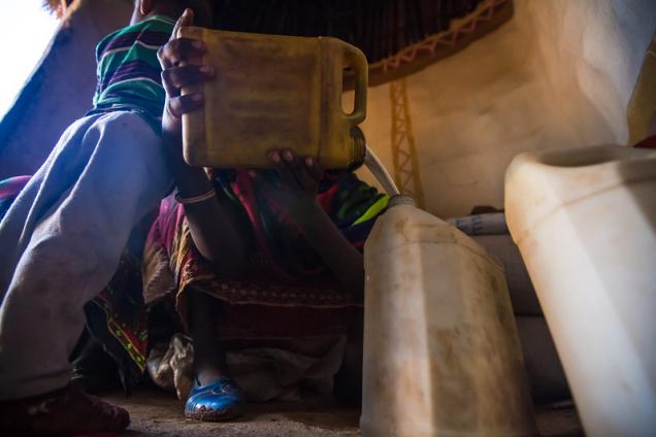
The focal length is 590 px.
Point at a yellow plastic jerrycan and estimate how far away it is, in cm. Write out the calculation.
Pixel: (274, 99)
Edges: (184, 93), (365, 97)
Apparent span = sqrt((365 - 184)^2 + (97 - 93)^2) = 181 px
Physical span: about 23.9 cm
Distance from the camera = focal length * physical span / apparent span = 590 * 23.9 / 181 = 77.9 cm
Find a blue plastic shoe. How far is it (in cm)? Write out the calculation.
Pixel: (215, 401)
Edges: (185, 406), (242, 396)
Apparent span = sqrt((242 - 185)^2 + (406 - 396)^2) = 58 px
Physical span: about 9.5 cm
Distance from the camera = focal length * physical span / apparent span = 590 * 9.5 / 58 = 96.6 cm
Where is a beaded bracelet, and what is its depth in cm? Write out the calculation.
Pixel: (195, 198)
Edges: (176, 201), (216, 193)
Apparent span = sqrt((216 - 176)^2 + (201 - 193)^2) = 41 px
Physical span: about 6.8 cm
Distance from the camera = focal length * physical span / apparent span = 590 * 6.8 / 41 = 97.9 cm
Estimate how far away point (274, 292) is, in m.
1.163
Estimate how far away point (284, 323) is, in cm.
118.5
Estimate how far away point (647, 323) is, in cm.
54.5
